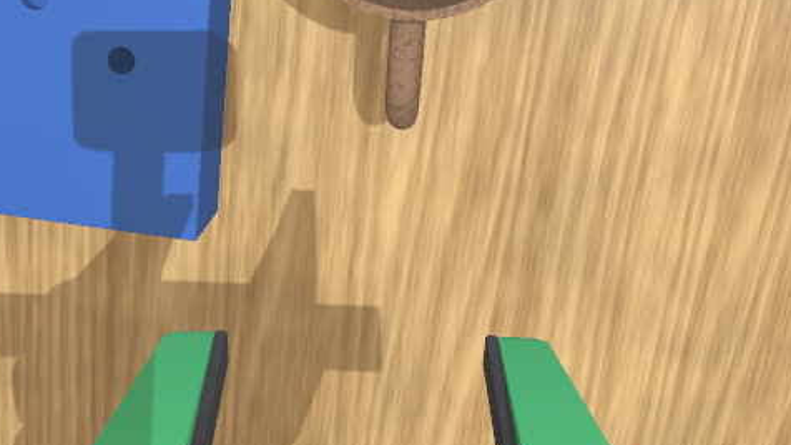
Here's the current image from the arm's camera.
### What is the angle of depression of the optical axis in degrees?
69

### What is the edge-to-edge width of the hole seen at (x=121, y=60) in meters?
0.01

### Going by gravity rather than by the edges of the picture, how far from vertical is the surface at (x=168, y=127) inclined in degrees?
90

